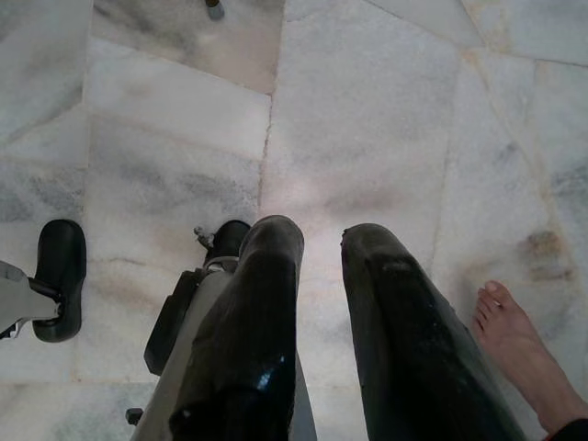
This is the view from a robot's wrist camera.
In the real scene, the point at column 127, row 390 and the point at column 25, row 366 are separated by 0.17 m, point to point.
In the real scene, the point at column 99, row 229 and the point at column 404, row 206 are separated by 0.53 m, point to point.
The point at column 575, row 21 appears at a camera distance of 0.68 m.
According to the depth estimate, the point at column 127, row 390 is 0.63 m from the camera.
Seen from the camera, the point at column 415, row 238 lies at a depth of 0.67 m.
